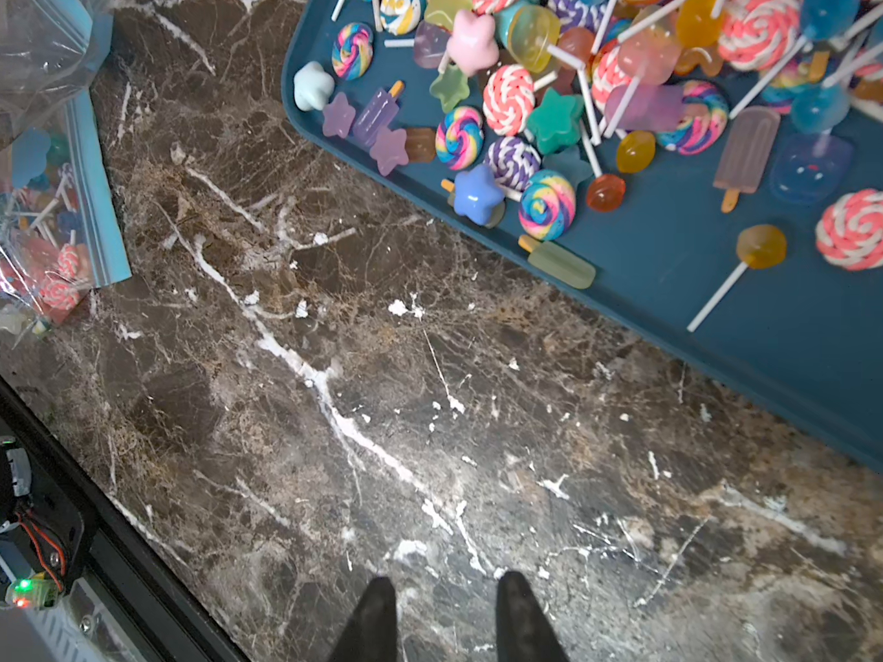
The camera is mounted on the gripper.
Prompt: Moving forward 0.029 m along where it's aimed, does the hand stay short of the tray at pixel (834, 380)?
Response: yes

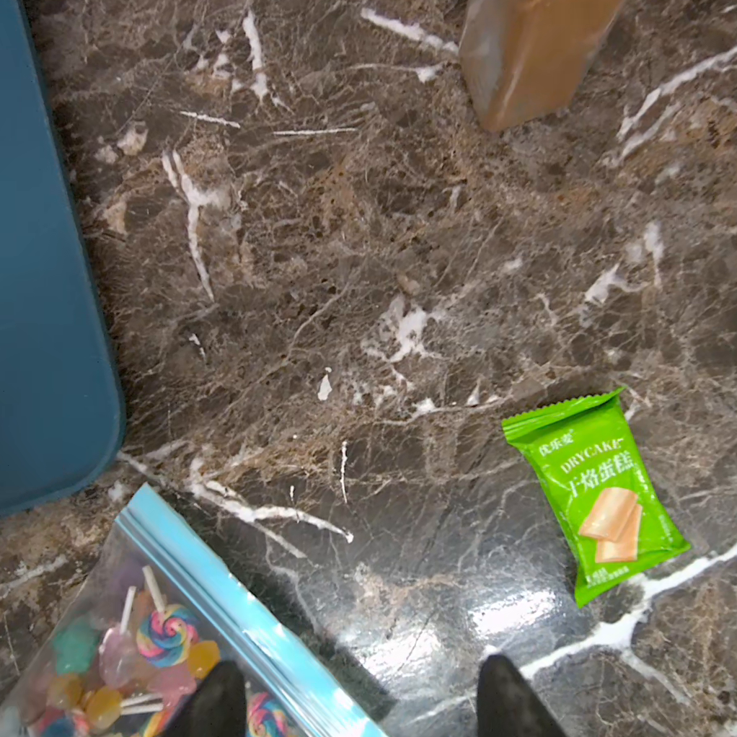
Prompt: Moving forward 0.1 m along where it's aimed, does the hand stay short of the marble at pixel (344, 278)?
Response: yes

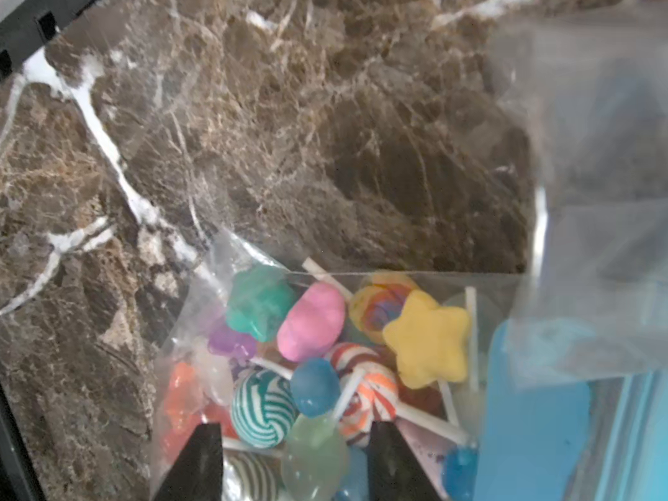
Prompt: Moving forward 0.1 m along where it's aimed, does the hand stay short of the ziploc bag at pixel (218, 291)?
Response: no

